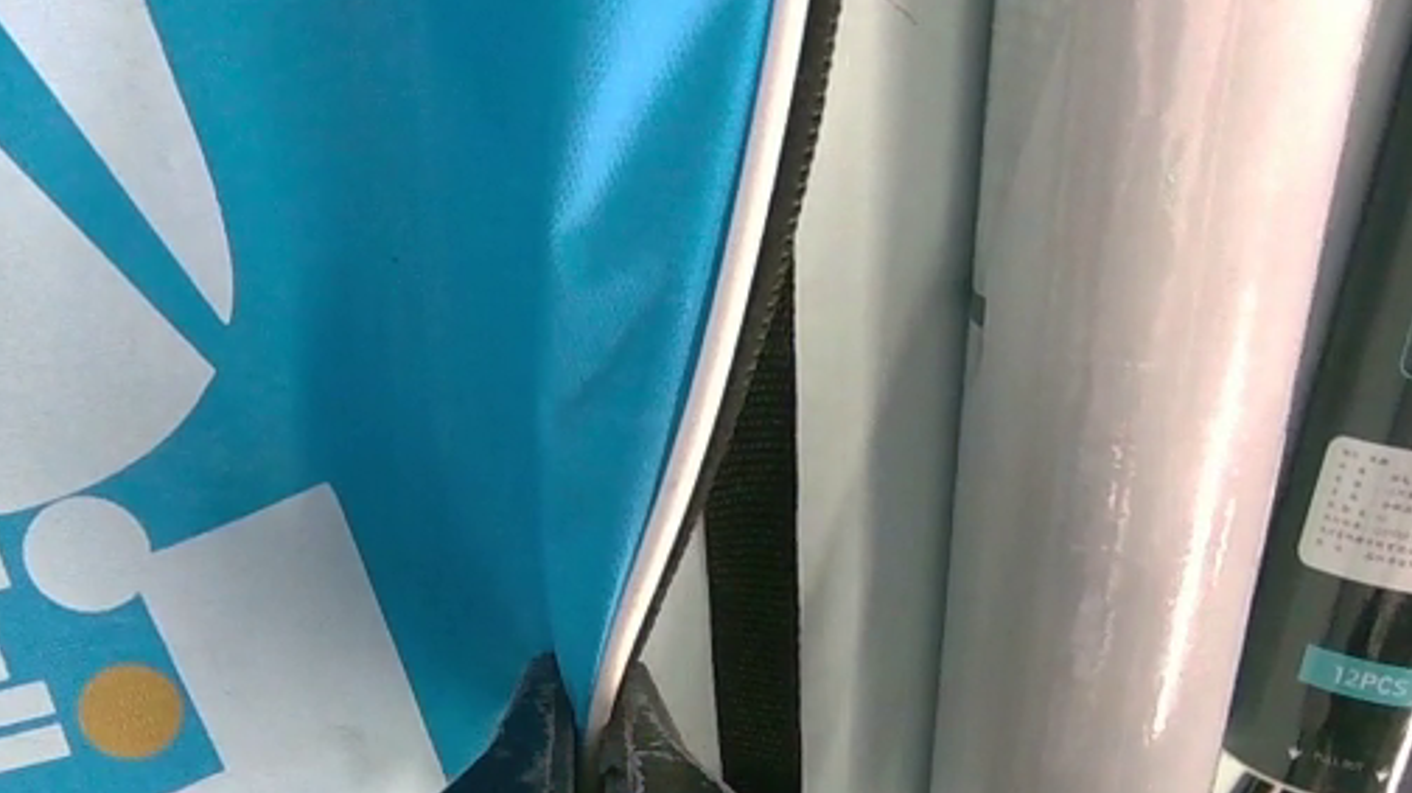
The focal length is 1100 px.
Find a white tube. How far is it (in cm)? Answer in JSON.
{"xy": [1180, 15], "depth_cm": 19.0}
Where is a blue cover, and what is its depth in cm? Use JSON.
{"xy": [211, 256], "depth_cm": 14.7}
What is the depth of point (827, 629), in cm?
24.9
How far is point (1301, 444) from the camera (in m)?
0.36
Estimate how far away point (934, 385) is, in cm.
24.6
